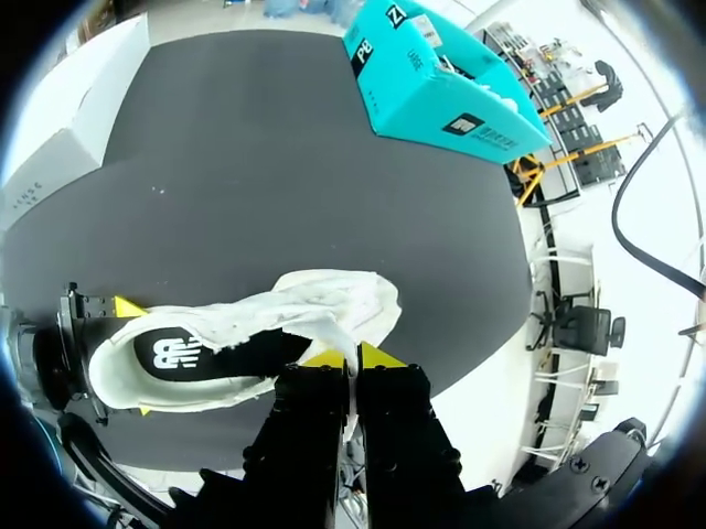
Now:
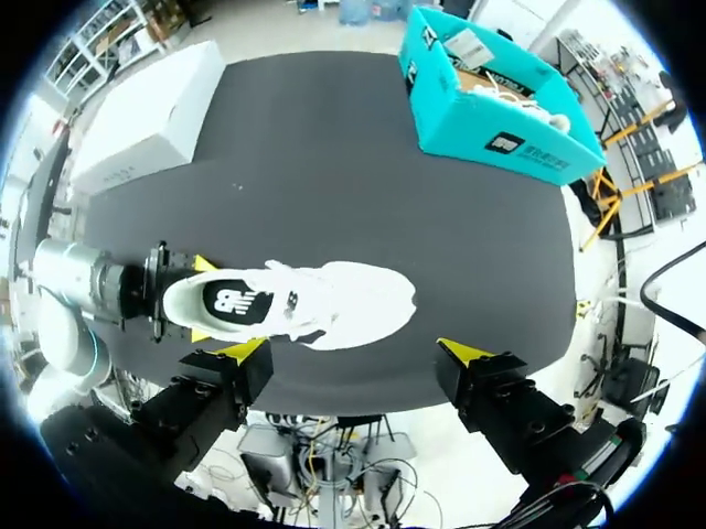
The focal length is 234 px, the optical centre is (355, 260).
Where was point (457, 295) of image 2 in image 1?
[432, 287]
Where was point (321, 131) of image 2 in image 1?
[261, 114]
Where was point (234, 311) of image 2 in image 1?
[181, 365]
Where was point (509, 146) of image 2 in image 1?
[466, 127]
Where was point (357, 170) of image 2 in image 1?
[308, 157]
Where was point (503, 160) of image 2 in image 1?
[456, 142]
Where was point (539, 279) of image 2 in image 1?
[499, 256]
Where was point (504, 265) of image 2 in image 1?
[468, 247]
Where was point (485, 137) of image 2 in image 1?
[448, 118]
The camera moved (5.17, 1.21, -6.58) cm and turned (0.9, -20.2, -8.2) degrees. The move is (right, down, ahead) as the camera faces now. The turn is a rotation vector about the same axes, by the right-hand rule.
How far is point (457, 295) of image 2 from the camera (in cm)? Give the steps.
Match in image 1: (432, 287)
Lens distortion: too large to triangulate
Depth by eye ≈ 32.7 cm
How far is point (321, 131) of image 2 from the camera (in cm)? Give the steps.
Match in image 1: (261, 114)
Lens distortion: too large to triangulate
Depth by eye ≈ 33.7 cm
